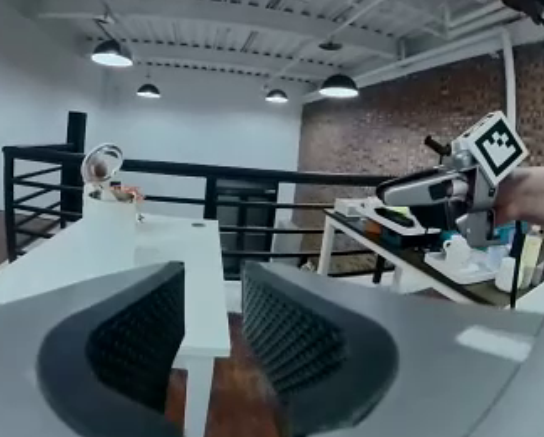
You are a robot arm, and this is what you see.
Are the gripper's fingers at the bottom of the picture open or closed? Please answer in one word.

Open

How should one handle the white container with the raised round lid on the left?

Grasp it steadily by its sides and keep it upright so that its contents do not spill.

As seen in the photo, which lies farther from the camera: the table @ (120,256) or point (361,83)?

Point (361,83)

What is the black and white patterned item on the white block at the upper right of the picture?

A square fiducial marker

